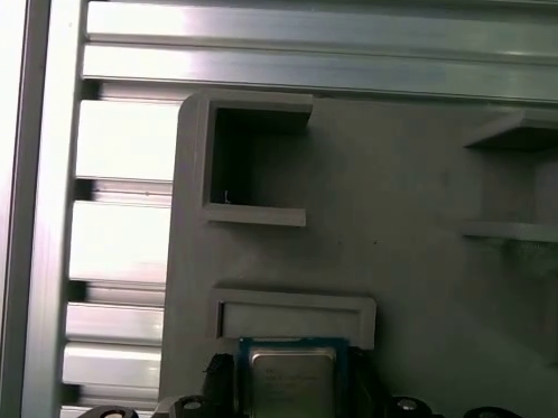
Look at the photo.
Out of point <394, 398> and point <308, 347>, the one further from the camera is point <308, 347>.
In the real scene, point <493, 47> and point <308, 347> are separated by 5 inches, point to point.
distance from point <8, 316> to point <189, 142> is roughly 4 inches
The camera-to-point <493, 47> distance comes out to 7 inches.
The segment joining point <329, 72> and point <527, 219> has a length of 4 inches.
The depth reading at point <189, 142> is 7 inches.
